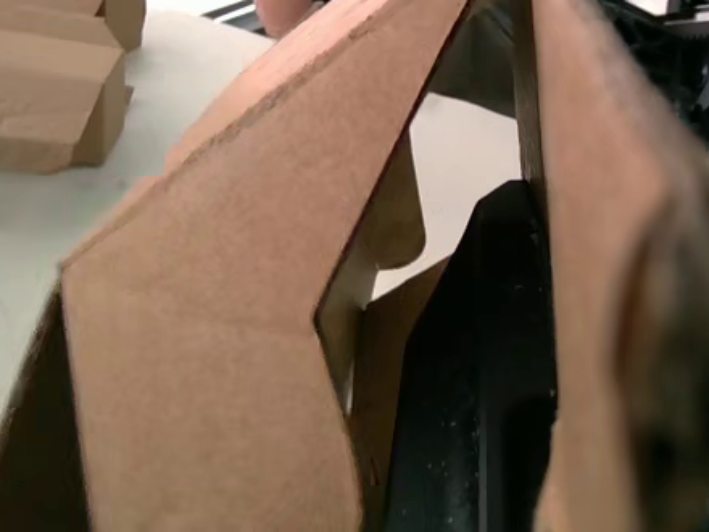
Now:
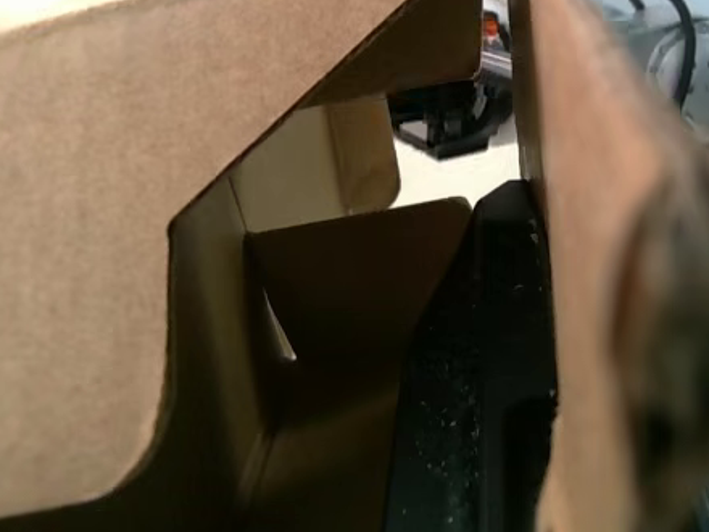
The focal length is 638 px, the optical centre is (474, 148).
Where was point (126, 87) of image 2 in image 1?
moved
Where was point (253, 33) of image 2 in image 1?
moved
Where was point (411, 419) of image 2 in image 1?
on the gripper
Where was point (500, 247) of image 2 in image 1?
on the gripper
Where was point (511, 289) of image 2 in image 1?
on the gripper
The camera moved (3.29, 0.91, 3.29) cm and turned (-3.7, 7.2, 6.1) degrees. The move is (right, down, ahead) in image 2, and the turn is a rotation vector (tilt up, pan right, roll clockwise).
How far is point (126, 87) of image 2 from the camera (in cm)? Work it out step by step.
Same point in image 1: it moved, so can't triangulate
Depth by eye ≈ 5.1 cm
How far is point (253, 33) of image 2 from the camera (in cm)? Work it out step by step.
Same point in image 1: it moved, so can't triangulate
Depth by eye ≈ 5.1 cm
